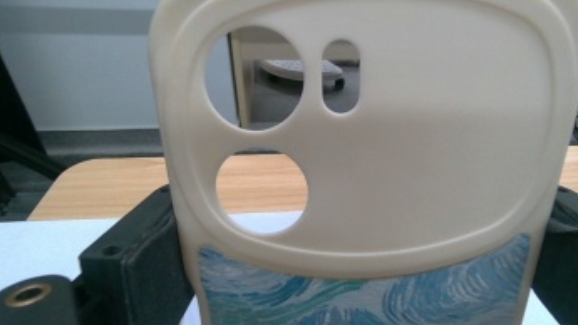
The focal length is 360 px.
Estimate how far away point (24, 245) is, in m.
0.22
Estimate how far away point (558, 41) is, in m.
0.06
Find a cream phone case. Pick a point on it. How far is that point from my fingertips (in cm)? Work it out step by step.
Where the fingertips would meet: at (354, 194), depth ≈ 11.2 cm
Cream phone case: at (367, 166), depth ≈ 6.9 cm
Forward = object depth − fingertip depth = 6.9 − 11.2 = -4.3 cm
Right of the fingertips ≈ -0.2 cm
Down from the fingertips ≈ -0.8 cm
Total distance = √(forward² + right² + down²) = √((-4.3)² + (-0.2)² + (-0.8)²) = 4.4 cm
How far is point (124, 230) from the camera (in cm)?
7.2
